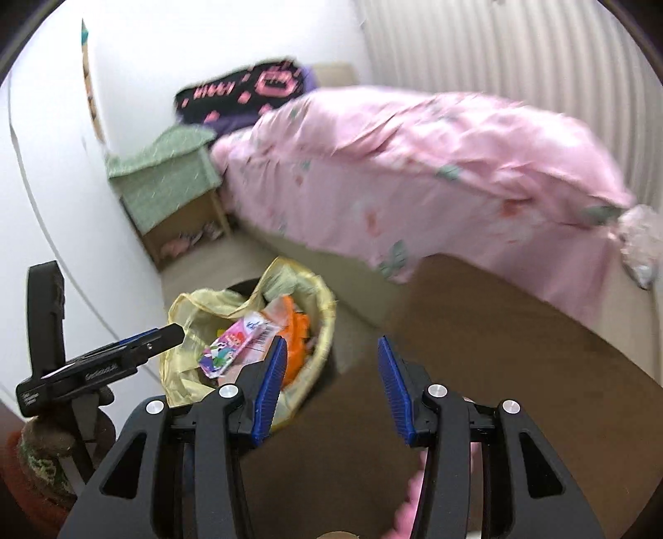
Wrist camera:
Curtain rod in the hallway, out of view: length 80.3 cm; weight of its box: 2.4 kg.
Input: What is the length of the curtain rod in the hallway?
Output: The curtain rod is 80.3 cm long.
Input: Along the viewing direction, how far away is the surface at x=165, y=132? [centimetres] Tell me briefly.
Output: About 127.7 cm from the camera.
Input: Could you estimate how far the pink wrapper seen at x=236, y=340 is from the camera? [centimetres] Tell me briefly.
Output: Close to 32.6 cm.
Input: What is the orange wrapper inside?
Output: The orange wrapper is inside a bin lined with a pale yellow bag.
Input: Distance of the surface at x=541, y=329 from the lens? [centimetres] Tell me briefly.
Output: Around 21.5 cm.
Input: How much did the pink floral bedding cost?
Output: Can't tell from the photo
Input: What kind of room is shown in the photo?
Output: A bedroom
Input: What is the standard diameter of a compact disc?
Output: A standard compact disc is 12 cm in diameter.
Input: How much extra distance from the camera does the surface at x=164, y=128 have compared with the surface at x=190, y=378? [centimetres] Tell me briefly.
Output: 100.5 cm, approximately.
